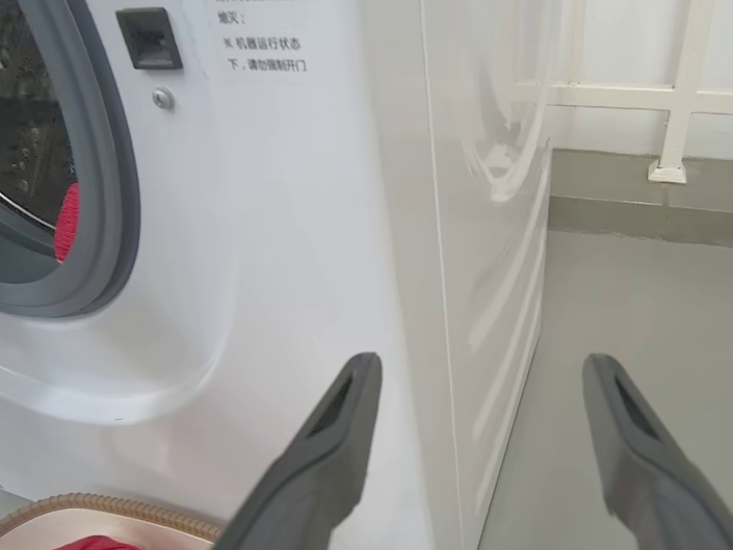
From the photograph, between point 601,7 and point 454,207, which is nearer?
point 454,207

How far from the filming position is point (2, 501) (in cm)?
70.5

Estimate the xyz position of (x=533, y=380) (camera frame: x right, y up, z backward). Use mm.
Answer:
(246, -156, -722)

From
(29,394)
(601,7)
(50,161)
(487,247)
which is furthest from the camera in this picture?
(601,7)

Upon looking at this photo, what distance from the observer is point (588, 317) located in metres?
0.83

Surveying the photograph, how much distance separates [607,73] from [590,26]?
104 millimetres

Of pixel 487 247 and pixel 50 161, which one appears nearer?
pixel 487 247

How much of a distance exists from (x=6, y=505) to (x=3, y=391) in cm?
32.7

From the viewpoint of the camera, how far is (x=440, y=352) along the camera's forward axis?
300mm

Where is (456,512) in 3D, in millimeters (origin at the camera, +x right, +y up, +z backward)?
(71, -195, -395)

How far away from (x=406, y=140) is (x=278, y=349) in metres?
0.13

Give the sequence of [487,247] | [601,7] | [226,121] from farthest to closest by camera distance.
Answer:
[601,7]
[487,247]
[226,121]

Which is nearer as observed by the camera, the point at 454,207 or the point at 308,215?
the point at 308,215

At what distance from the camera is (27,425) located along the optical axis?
0.50 metres

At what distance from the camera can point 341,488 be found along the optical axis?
0.276ft

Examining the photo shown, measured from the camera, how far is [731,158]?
110.4 cm

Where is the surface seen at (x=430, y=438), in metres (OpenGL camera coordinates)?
(0.038, -0.101, -0.306)

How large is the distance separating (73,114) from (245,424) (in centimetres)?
19.5

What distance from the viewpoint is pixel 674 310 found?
2.667 feet

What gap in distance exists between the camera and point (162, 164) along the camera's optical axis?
27.9 centimetres

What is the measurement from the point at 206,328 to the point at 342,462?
0.857 feet

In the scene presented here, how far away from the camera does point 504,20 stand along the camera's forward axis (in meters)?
0.35

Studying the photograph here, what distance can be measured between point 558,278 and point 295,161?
0.82 metres
